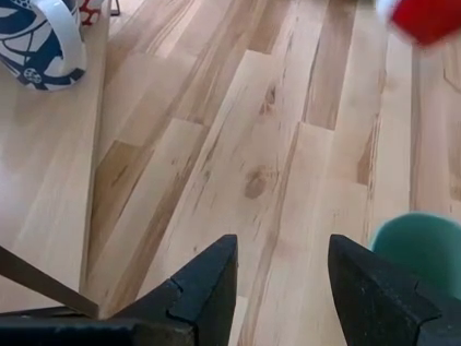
Taking the handle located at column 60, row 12 as the fixed target, in which direction, right or left, must the green mug travel within the frame? Answer: Left.
For reaching the handle, does the green mug go up or down in the picture? Answer: Up.
